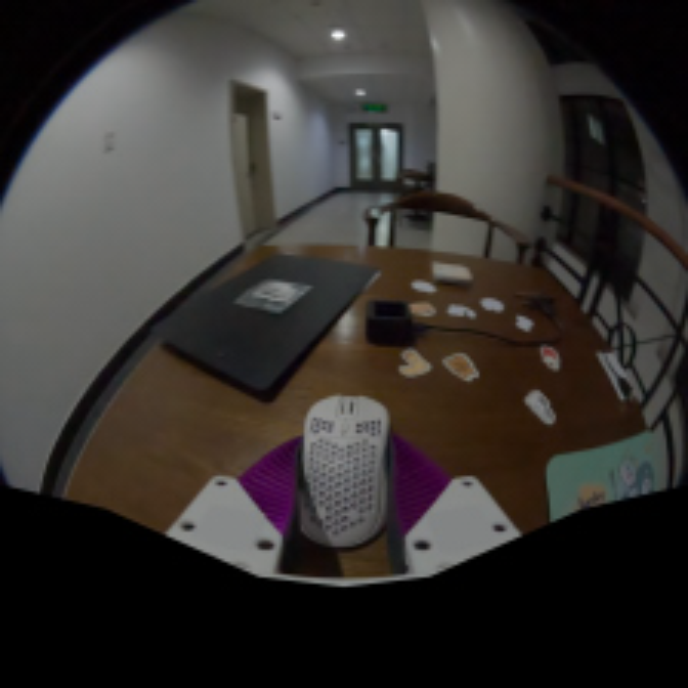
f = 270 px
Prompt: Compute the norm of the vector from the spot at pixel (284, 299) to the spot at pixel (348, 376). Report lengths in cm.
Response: 17.5 cm.

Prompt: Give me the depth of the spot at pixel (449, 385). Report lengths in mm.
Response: 266 mm.

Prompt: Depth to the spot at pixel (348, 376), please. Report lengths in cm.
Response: 28.3 cm.

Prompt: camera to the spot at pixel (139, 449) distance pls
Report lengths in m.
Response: 0.196 m.

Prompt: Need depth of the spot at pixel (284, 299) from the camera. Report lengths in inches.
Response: 15.4 in.

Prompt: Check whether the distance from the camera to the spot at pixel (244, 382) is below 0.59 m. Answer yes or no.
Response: Yes.

